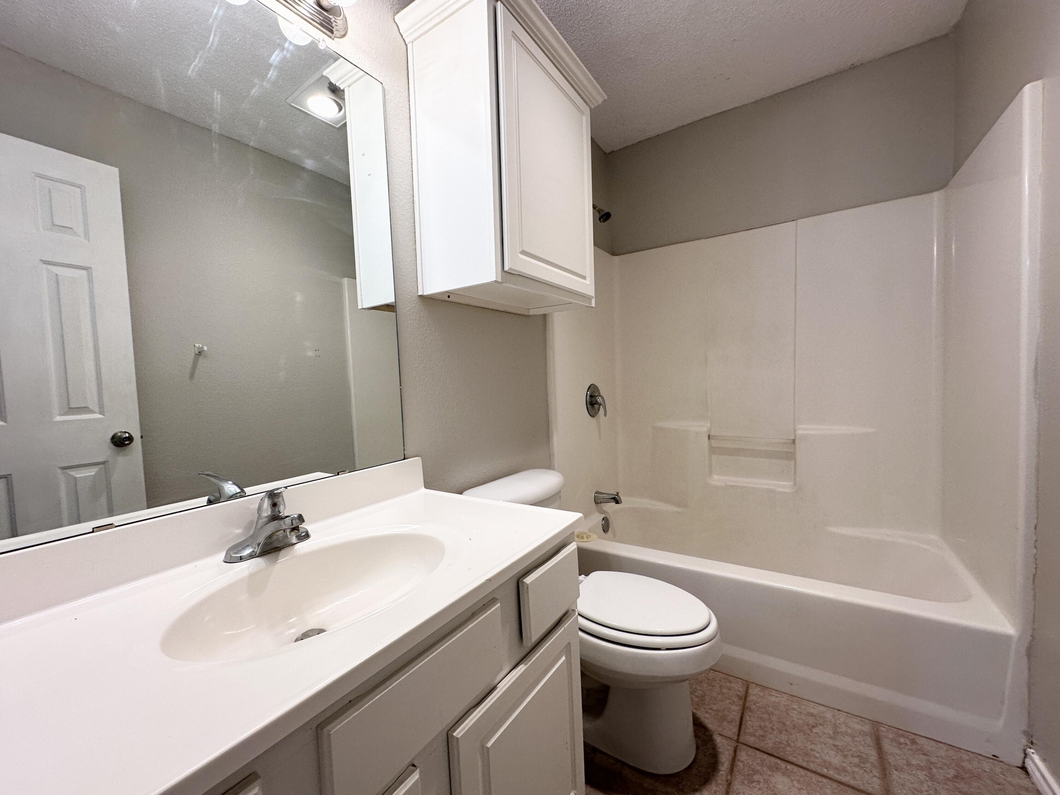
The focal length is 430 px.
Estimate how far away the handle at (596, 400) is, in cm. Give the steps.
Endpoints: (590, 384), (594, 417)
Real size ≈ 18.0 cm
Apparent size = √((594 - 590)² + (417 - 384)²) = 33 px
Distance from the camera = focal length · real size / apparent size = 430 · 18.0 / 33 = 234.5 cm
